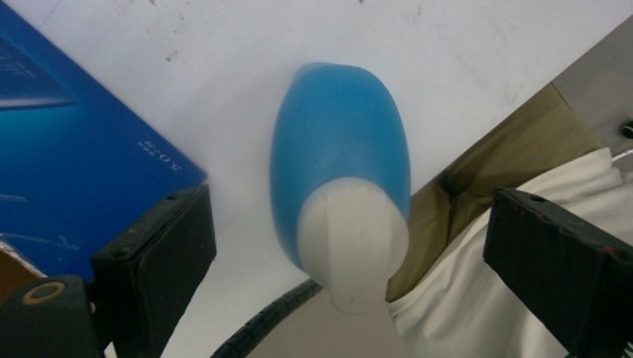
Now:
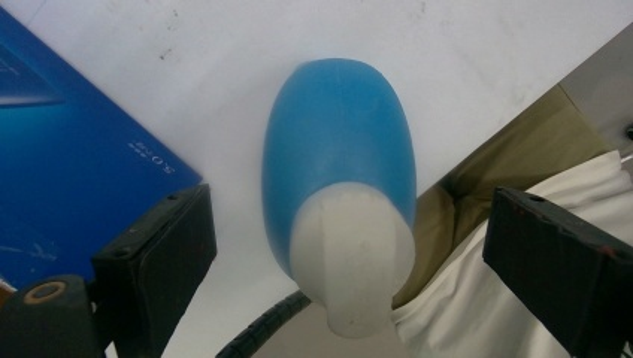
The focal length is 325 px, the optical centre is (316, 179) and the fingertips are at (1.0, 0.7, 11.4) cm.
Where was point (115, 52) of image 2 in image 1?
[123, 54]
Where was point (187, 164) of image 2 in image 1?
[193, 162]
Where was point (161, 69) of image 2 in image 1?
[168, 70]
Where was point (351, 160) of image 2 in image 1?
[351, 157]
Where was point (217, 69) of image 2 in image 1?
[221, 70]
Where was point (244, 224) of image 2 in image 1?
[250, 217]
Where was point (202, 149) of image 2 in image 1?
[207, 147]
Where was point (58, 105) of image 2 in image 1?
[71, 106]
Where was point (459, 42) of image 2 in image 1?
[453, 44]
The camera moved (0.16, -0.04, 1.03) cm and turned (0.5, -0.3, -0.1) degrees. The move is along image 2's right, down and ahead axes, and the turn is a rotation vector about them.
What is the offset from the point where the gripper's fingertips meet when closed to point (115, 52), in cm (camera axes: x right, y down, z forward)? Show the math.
Same point in image 1: (123, 54)
Lens distortion: small
With the camera's turn undone = (123, 54) rotated by (-0.5, 0.3, 0.1) degrees = (126, 57)
Disparity in x = 126 - 115 = 11 px
Pixels from centre = 126 - 316 = -190 px
Depth = (focal length * move right - pixels from centre * move ahead) / disparity = (325 * 0.16 - (-190) * 1.03) / 11 = (52 - (-195.7)) / 11 = 247.7 / 11 = 22.5 cm
Right of the camera ~ -14.1 cm
Down from the camera ~ -8.9 cm
From the fingertips = (right, down, depth) - fingertips = (-14.1, -8.9, 22.5) - (1.0, 0.7, 11.4) = (-15.1, -9.6, 11.1) cm
Between the fingers? no
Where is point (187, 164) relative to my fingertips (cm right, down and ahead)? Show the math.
Same point in image 1: (193, 162)
Lens distortion: small
With the camera's turn undone = (193, 162) rotated by (-0.5, 0.3, 0.1) degrees = (195, 165)
Disparity in x = 195 - 187 = 8 px, too small to triangulate
Estimated depth ~ 24.2 cm
Right of the camera = (x - centre x) * depth / focal length = (187 - 316) * 24.2 / 325 = -9.6 cm
Down from the camera = (y - centre y) * depth / focal length = (164 - 179) * 24.2 / 325 = -1.1 cm
From the fingertips = (right, down, depth) - fingertips = (-9.6, -1.1, 24.2) - (1.0, 0.7, 11.4) = (-10.6, -1.8, 12.8) cm
Between the fingers? no
